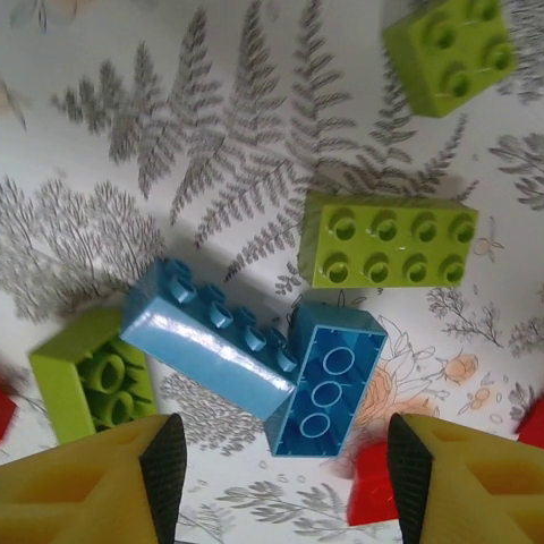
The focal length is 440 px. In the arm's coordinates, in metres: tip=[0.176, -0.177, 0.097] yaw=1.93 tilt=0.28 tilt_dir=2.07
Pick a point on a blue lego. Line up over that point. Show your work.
Blue lego: pixel (179, 322)
Spot straight below the gripper: (224, 279)
Gap right in the picture ≈ -0.018 m
Gap up in the picture ≈ -0.001 m
Picture right, in the arm's axes = (cos(yaw), sin(yaw)) = (cos(1.93), sin(1.93)) = (-0.352, 0.936)
Picture up, in the arm's axes = (-sin(yaw), cos(yaw)) = (-0.936, -0.352)
Move = gap right × picture right + gap up × picture up = -0.018 × (-0.352, 0.936) + (-0.001) × (-0.936, -0.352) = (0.007, -0.016) m
Goal = tip + move = (0.176, -0.177) + (0.007, -0.016) = (0.183, -0.193) m
Distance to move = √(0.007² + (-0.016)²) = 0.017 m
Already lined up (within 0.02 m)? 0.017 < 0.02, so yes
